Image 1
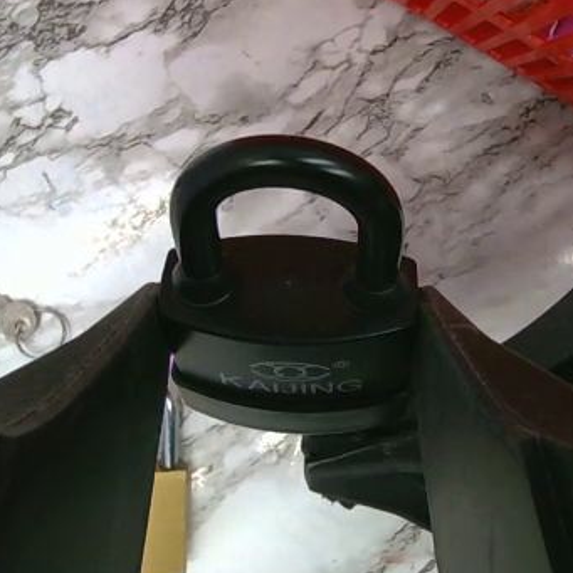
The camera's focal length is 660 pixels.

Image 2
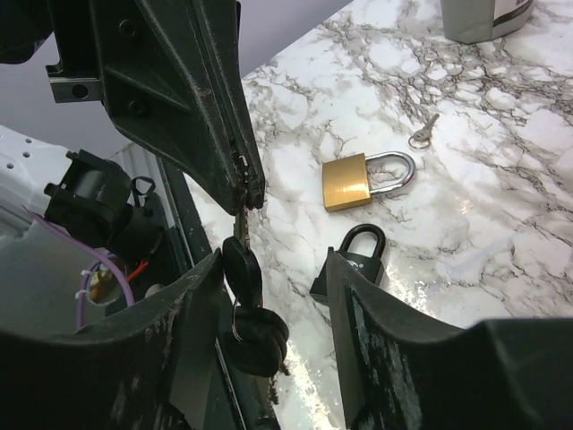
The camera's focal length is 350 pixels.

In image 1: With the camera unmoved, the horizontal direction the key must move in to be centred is right.
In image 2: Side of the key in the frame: right.
